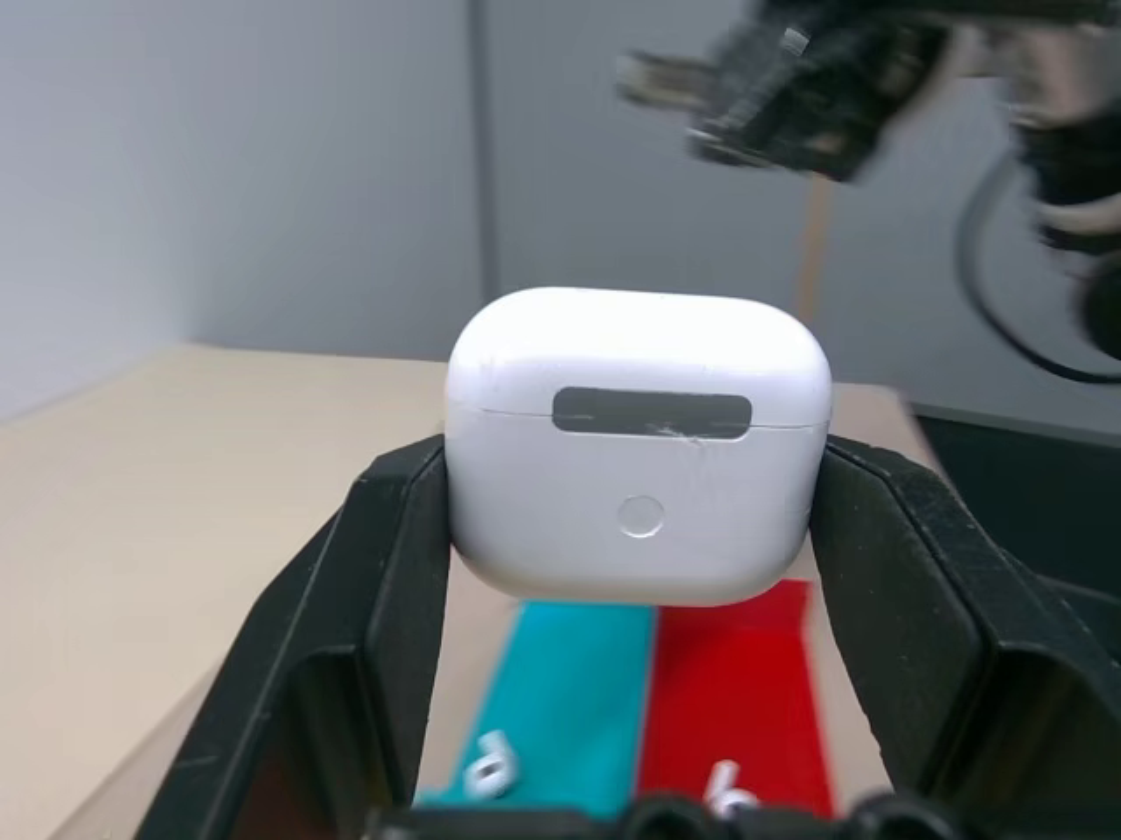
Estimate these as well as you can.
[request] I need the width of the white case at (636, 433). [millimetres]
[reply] around 48 millimetres
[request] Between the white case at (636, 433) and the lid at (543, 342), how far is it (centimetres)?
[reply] around 1.6 centimetres
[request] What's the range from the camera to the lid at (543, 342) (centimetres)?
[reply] around 8.5 centimetres
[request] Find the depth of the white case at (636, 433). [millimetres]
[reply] around 86 millimetres
